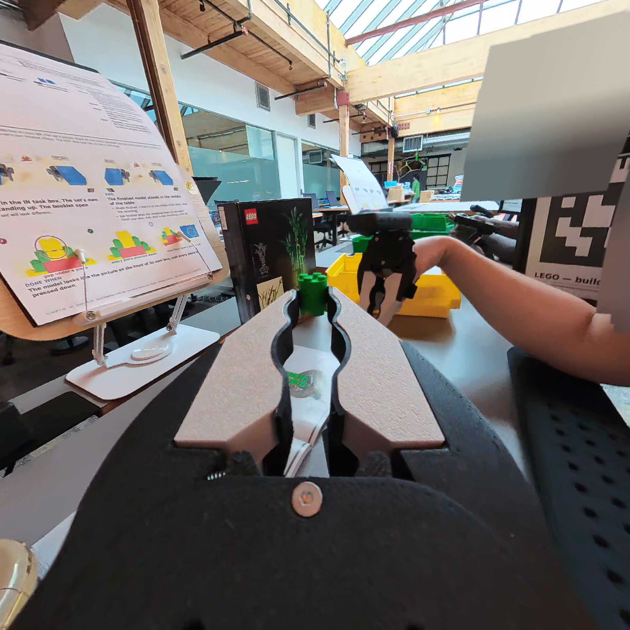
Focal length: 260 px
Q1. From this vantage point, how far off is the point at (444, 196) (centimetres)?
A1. Maybe 368.9 centimetres.

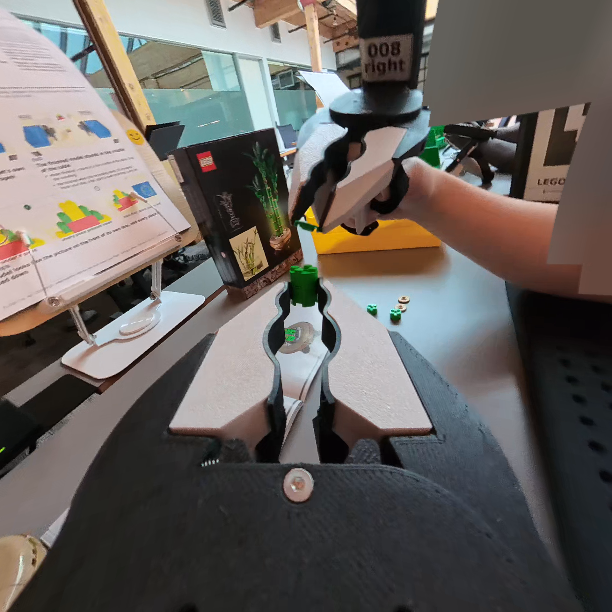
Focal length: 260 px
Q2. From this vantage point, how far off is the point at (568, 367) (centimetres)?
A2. Maybe 24.5 centimetres.

